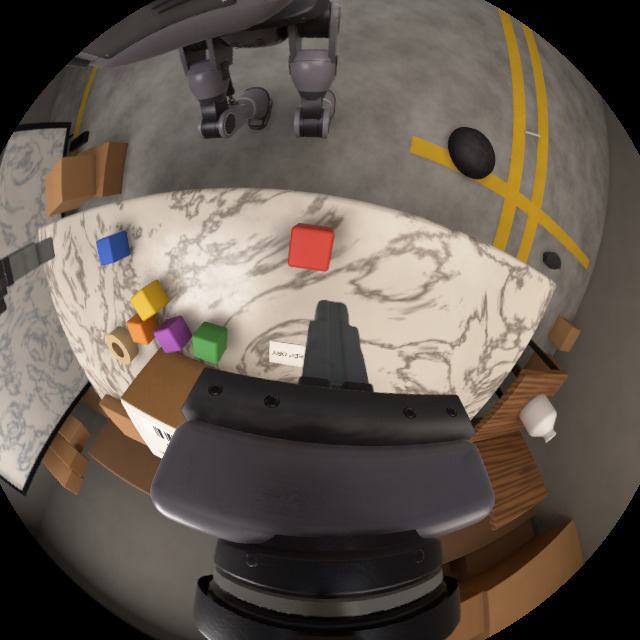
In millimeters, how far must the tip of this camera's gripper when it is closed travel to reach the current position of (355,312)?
255

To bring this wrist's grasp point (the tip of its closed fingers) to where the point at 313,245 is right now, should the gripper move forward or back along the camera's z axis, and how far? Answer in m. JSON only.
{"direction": "forward", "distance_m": 0.129}

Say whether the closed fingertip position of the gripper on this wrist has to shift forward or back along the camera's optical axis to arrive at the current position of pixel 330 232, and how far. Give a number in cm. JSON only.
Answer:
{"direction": "forward", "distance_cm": 12.1}

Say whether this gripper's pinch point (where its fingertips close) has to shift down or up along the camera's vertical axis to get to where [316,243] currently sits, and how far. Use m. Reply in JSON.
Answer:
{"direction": "up", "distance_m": 0.102}

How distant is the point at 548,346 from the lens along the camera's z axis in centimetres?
134.6

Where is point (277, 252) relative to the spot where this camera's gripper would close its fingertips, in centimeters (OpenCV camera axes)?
(-7.8, -11.2, 19.4)

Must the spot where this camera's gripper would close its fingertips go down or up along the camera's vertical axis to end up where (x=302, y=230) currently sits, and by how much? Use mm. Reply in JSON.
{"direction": "up", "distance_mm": 118}

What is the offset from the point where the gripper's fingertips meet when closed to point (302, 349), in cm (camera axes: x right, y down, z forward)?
(-4.3, 6.2, 29.3)

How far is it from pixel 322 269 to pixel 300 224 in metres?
0.076

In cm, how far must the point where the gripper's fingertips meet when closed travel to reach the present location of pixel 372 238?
23.4

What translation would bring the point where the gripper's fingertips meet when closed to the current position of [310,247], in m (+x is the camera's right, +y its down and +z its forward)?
(-0.020, -0.098, 0.131)

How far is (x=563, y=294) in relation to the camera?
1.051 metres

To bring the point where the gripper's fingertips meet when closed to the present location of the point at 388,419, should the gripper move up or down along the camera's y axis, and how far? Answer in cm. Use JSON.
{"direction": "down", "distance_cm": 3.1}

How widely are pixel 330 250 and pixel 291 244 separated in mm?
54

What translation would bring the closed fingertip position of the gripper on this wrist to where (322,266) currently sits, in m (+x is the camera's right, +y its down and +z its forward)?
(-0.003, -0.074, 0.144)

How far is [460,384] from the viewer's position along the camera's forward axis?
50.5 centimetres

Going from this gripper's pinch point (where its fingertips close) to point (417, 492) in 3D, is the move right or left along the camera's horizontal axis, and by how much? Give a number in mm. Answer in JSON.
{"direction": "right", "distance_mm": 17}

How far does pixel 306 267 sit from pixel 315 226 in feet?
0.209

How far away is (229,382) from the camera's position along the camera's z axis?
61 mm

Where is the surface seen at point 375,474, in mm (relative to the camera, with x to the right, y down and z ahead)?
(13, 37, 42)
